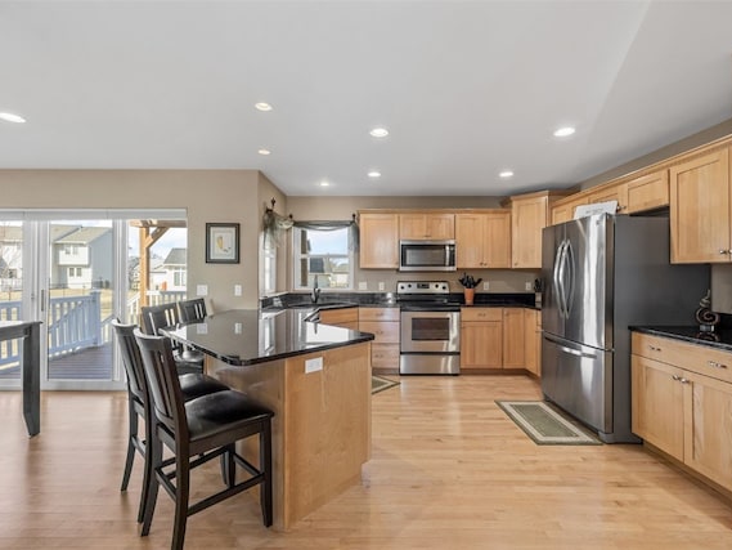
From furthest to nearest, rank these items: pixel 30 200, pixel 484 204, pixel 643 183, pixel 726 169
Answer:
1. pixel 484 204
2. pixel 30 200
3. pixel 643 183
4. pixel 726 169

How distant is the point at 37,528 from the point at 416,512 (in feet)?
6.32

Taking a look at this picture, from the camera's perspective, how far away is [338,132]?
9.06 ft

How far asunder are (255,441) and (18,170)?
413 cm

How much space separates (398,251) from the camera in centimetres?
481

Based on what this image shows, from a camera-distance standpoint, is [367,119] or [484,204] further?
[484,204]

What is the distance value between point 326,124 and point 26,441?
3.30 metres

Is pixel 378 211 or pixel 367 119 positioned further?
pixel 378 211

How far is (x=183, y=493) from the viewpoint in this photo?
1.47 metres

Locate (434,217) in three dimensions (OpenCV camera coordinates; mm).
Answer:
(941, -796, 4760)

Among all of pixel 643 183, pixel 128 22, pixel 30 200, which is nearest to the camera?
pixel 128 22

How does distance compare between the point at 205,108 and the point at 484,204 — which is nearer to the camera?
the point at 205,108

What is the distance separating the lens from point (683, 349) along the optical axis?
2165 mm

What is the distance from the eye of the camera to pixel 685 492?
80.5 inches

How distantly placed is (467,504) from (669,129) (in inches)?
123

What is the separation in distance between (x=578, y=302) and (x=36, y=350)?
453cm

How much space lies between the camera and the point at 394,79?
79.0 inches

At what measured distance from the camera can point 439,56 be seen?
1794 mm

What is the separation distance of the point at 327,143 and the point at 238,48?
1.31 m

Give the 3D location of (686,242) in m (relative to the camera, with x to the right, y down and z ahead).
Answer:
(2.29, -0.23, 2.45)

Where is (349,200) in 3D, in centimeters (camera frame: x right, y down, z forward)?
(-24, -109, 508)

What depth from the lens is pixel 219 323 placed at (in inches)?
101

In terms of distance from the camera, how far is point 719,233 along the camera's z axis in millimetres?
2214
